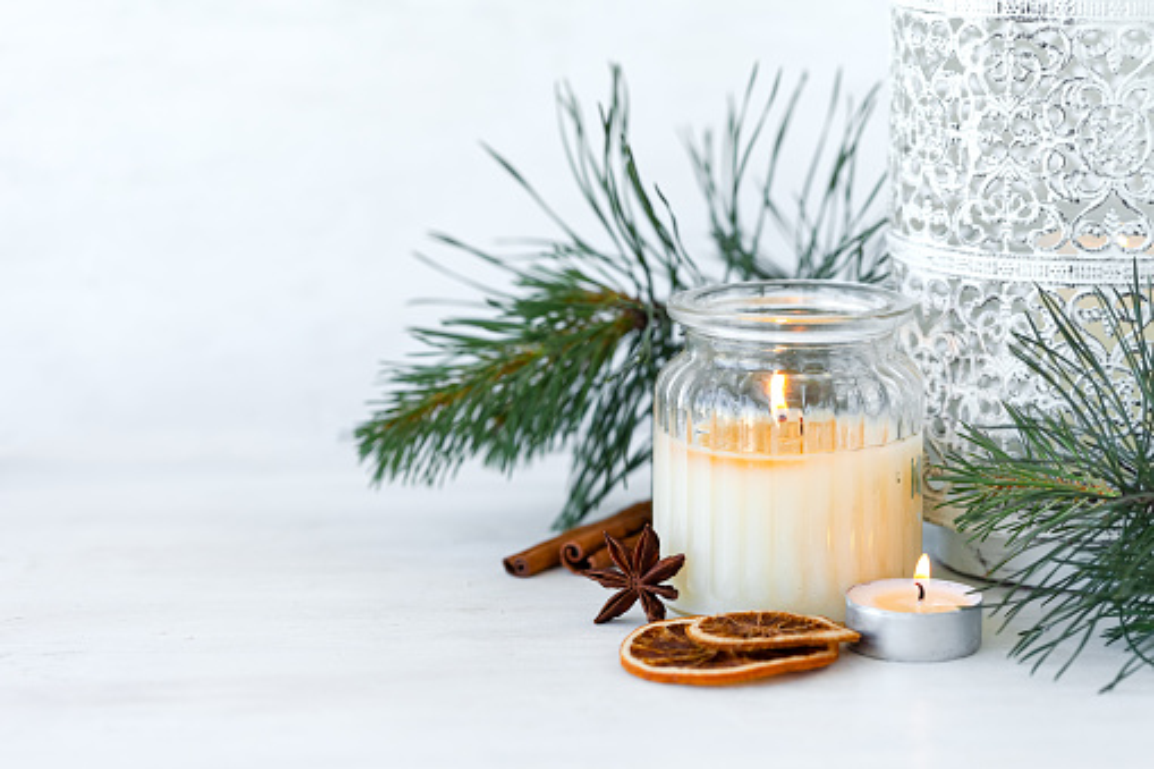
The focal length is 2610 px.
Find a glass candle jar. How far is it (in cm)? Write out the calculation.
Location: (787, 445)
Edges: (774, 609), (801, 282)
Size in pixels = sqrt((801 - 774)^2 + (609 - 282)^2) = 328 px
Real size: about 9.6 cm
Depth = focal length * real size / size in pixels = 2610 * 9.6 / 328 = 76.4 cm
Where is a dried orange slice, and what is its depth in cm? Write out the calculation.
Location: (710, 663)
Edges: (622, 652), (833, 661)
Size in pixels = sqrt((833 - 622)^2 + (661 - 652)^2) = 211 px
Real size: about 5.9 cm
Depth = focal length * real size / size in pixels = 2610 * 5.9 / 211 = 73.0 cm
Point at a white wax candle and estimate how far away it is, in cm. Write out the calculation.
Location: (785, 518)
Edges: (654, 525), (919, 509)
Size in pixels = sqrt((919 - 654)^2 + (525 - 509)^2) = 265 px
Real size: about 7.8 cm
Depth = focal length * real size / size in pixels = 2610 * 7.8 / 265 = 76.8 cm
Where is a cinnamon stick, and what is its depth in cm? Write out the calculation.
Location: (579, 541)
Edges: (506, 570), (651, 511)
Size in pixels = sqrt((651 - 506)^2 + (570 - 511)^2) = 157 px
Real size: about 5.0 cm
Depth = focal length * real size / size in pixels = 2610 * 5.0 / 157 = 83.1 cm
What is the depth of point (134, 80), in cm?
99.8
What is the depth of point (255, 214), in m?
1.018
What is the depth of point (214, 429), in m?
1.037
